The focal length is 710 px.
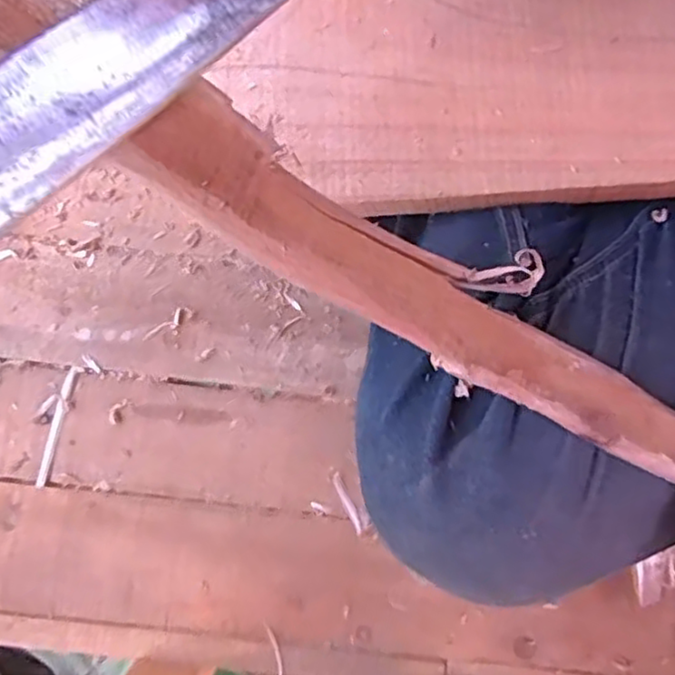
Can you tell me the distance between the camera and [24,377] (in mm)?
549

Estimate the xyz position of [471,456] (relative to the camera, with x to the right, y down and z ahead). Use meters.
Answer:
(0.058, 0.049, 0.312)

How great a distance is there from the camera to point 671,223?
0.354m

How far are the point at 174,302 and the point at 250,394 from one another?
91 mm

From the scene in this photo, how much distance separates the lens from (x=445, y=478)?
0.309m

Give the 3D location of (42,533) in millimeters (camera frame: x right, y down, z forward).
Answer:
(-209, 135, 539)

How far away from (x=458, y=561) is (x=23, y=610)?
0.363m

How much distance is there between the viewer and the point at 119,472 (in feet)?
1.783

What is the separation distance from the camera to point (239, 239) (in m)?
0.262

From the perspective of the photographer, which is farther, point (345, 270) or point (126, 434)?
point (126, 434)

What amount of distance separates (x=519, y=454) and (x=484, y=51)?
0.204 meters

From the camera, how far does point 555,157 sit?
13.51 inches

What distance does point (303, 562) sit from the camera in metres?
0.542

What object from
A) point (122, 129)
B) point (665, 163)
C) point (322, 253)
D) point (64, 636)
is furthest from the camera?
point (64, 636)

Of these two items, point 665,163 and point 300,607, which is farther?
point 300,607

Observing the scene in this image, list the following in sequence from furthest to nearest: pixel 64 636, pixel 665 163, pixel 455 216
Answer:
pixel 64 636 > pixel 455 216 > pixel 665 163

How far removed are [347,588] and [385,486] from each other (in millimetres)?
241

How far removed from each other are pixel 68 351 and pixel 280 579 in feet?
0.753

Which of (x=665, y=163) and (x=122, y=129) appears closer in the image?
(x=122, y=129)

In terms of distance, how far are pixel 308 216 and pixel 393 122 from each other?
0.126 metres

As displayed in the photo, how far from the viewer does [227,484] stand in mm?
546

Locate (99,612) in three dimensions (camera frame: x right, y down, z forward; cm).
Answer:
(-16.6, 18.9, 53.8)

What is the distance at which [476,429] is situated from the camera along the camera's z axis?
0.318 m
